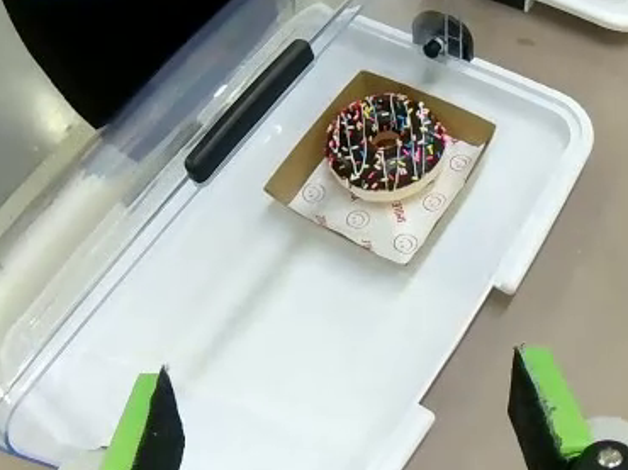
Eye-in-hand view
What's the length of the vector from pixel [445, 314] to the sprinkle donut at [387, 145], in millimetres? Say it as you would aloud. One hundred forty-one millimetres.
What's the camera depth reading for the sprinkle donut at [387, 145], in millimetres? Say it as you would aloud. Four hundred seventy-seven millimetres.
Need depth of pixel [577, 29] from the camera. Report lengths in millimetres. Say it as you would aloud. Five hundred thirty-eight millimetres.
